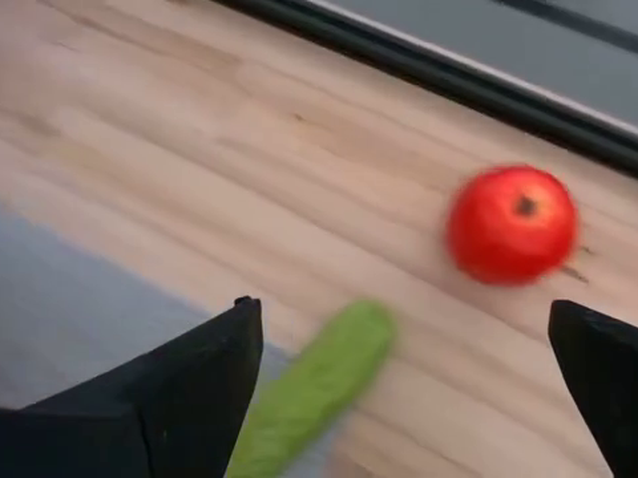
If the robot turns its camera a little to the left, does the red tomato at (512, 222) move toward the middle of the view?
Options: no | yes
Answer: no
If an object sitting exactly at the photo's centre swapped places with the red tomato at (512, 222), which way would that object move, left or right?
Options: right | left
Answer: right
